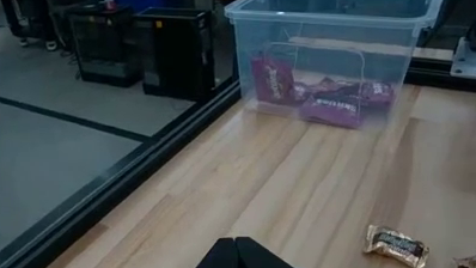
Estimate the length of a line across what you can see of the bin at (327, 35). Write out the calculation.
Actual size ≈ 21.7 cm
Opposite edges: (236, 54), (410, 56)
Apparent size = √((410 − 236)² + (56 − 54)²) = 174 px
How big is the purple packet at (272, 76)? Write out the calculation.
Actual size ≈ 6.2 cm
Opposite edges: (271, 59), (274, 102)
Apparent size = √((274 − 271)² + (102 − 59)²) = 43 px
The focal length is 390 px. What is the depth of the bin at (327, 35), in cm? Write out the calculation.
Depth = focal length × actual size / apparent size = 390 × 21.7 / 174 = 48.6 cm
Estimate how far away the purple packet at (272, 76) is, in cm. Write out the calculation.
Depth = focal length × actual size / apparent size = 390 × 6.2 / 43 = 56.2 cm
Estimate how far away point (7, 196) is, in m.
1.921
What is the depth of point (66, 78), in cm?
314.1
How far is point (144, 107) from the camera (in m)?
2.598
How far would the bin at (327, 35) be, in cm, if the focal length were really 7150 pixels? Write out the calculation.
Depth = focal length × actual size / apparent size = 7150 × 21.7 / 174 = 891.7 cm
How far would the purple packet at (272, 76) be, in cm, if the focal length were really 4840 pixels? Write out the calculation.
Depth = focal length × actual size / apparent size = 4840 × 6.2 / 43 = 697.9 cm
